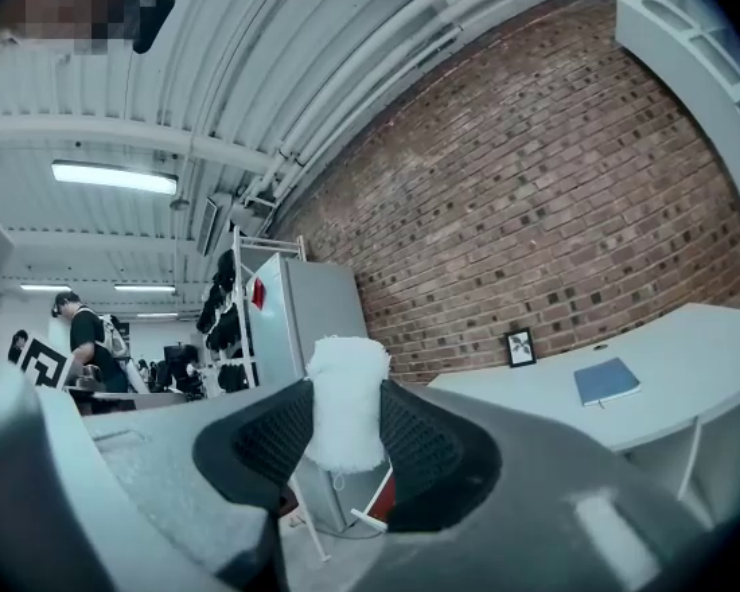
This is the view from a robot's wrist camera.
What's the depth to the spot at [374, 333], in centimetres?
133.7
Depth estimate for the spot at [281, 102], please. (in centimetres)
118.0
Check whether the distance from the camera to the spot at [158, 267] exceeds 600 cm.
Nope
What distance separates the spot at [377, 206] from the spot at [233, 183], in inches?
71.6
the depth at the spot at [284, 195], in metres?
1.786
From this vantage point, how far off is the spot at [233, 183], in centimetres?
182.2
